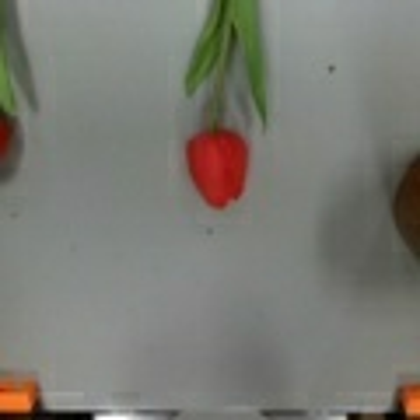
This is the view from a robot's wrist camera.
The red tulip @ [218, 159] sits 289 millimeters from the camera.
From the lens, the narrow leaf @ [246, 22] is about 270 millimeters away.
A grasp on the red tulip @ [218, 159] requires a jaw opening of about 31 millimeters.
